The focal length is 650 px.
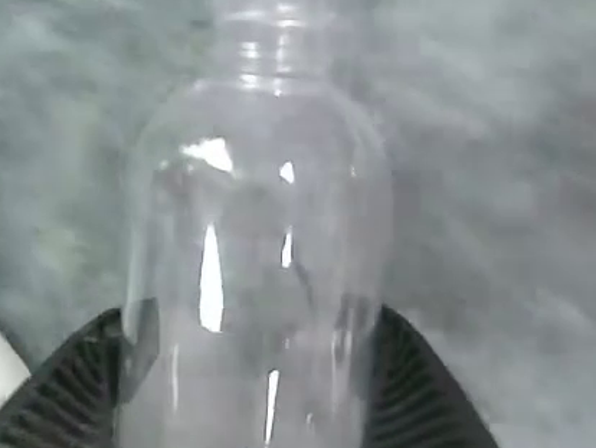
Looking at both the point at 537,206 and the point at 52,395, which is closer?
the point at 52,395

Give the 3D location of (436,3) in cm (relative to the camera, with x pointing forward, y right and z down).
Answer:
(14.6, 3.0, -4.8)

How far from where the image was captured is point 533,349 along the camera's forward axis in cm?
16.2

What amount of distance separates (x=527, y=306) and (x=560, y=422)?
0.101ft

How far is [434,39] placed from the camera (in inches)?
5.81

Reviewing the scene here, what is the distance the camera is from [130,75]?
0.504 ft

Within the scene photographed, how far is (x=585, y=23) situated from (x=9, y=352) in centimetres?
15.6

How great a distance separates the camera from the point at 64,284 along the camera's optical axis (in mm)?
168

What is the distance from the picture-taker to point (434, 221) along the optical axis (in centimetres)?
15.7

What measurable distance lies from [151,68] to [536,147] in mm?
90

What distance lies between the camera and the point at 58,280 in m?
0.17

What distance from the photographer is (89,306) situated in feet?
0.55

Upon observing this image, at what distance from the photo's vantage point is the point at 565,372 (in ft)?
0.54

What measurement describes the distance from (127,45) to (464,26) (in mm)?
77

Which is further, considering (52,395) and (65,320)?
(65,320)

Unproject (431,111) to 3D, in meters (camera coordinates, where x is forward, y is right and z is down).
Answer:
(0.151, 0.030, -0.026)

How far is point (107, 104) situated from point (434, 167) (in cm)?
7.9

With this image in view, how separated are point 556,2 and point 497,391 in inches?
3.58

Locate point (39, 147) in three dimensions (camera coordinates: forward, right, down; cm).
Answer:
(16.0, -6.5, -1.9)

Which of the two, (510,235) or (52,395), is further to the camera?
(510,235)

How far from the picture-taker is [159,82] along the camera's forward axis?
0.499 feet
